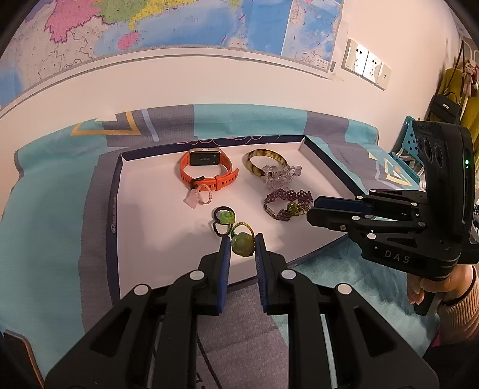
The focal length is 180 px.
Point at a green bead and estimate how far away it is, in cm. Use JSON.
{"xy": [242, 242], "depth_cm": 12.1}
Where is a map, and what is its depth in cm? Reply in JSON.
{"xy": [307, 42], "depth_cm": 26.4}
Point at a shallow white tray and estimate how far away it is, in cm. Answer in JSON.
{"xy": [163, 238], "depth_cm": 16.1}
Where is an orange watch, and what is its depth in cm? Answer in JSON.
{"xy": [197, 157], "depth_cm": 23.2}
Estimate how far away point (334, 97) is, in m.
0.383
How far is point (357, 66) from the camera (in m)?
0.322
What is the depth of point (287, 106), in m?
0.367
